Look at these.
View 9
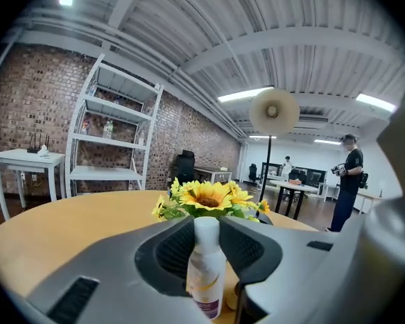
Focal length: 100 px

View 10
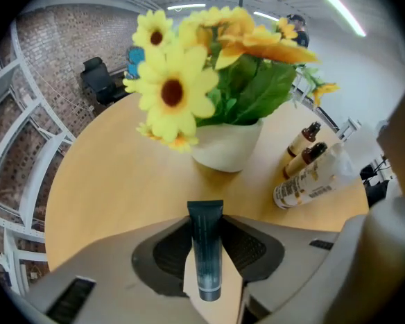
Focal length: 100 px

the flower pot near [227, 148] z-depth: 0.12 meters
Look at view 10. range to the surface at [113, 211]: 0.13 meters
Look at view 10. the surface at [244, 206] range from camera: 0.14 meters
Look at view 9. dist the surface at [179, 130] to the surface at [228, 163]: 3.12 meters
